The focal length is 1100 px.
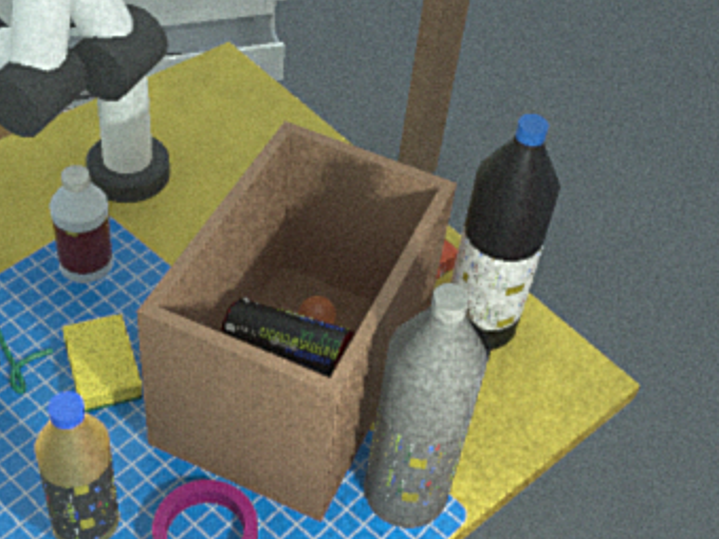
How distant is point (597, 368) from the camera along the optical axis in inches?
50.51

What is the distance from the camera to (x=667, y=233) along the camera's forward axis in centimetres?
267.2

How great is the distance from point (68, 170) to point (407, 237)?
380mm

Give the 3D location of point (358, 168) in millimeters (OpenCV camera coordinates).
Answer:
(-1, -108, 1171)

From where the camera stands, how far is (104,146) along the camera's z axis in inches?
53.36

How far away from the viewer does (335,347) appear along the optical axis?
1094 millimetres

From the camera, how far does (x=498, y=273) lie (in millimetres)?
1184

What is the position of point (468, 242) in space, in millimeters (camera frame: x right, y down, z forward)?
(117, -30, 1185)

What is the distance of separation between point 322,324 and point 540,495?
3.864 feet

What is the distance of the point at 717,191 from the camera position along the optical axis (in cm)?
279.0

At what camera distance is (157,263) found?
52.25 inches

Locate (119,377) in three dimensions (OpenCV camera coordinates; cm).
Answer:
(-25.5, 11.5, 118.0)

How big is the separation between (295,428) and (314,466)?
0.177 ft

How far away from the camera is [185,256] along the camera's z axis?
1.05 metres

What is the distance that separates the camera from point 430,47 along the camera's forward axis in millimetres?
2398
